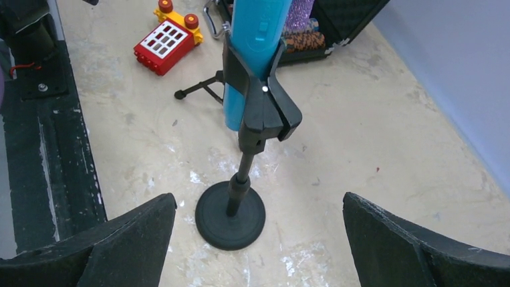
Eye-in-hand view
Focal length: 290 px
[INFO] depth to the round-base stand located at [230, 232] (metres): 0.43
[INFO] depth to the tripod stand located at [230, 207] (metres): 0.41
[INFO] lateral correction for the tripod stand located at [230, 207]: left
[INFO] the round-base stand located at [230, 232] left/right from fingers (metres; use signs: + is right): -0.04
